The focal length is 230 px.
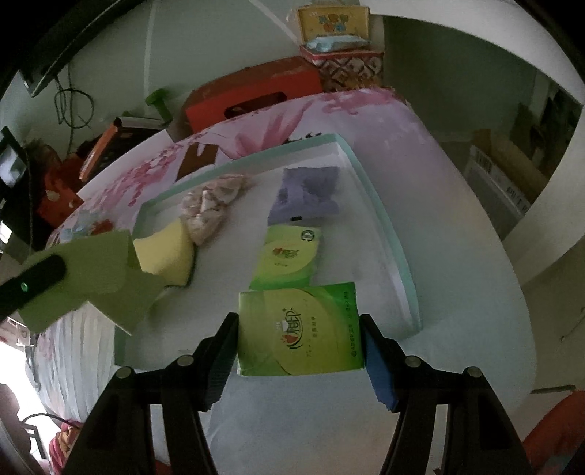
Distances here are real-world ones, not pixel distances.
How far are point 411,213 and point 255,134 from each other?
269 millimetres

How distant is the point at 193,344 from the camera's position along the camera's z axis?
0.187 m

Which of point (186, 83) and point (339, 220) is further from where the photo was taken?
point (186, 83)

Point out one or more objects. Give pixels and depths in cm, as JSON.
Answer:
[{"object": "purple packet", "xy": [307, 196], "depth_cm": 18.8}, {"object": "yellow sponge", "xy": [165, 252], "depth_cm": 20.7}, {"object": "shallow white tray", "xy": [399, 256], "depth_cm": 15.8}, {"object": "bench", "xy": [457, 227], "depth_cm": 18.8}, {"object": "smaller green tissue pack", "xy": [287, 259], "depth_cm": 17.6}]

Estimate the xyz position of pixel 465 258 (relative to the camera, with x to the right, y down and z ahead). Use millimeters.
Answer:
(162, 1, 172)

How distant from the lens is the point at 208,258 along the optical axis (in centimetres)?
22.5

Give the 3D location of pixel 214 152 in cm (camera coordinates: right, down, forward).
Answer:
(-13.7, -17.6, 33.1)

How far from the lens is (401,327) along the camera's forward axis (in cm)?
15.5

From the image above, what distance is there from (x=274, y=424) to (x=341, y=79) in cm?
68.7

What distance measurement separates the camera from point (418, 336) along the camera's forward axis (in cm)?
15.2

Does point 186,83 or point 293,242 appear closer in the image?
point 293,242

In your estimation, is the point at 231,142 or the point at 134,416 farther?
the point at 231,142

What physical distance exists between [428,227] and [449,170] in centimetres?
10.7

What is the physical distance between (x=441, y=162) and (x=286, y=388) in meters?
0.309

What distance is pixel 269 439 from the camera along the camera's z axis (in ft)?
0.448

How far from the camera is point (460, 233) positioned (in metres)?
0.185

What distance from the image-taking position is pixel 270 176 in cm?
26.1

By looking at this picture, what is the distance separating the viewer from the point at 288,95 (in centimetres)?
42.5
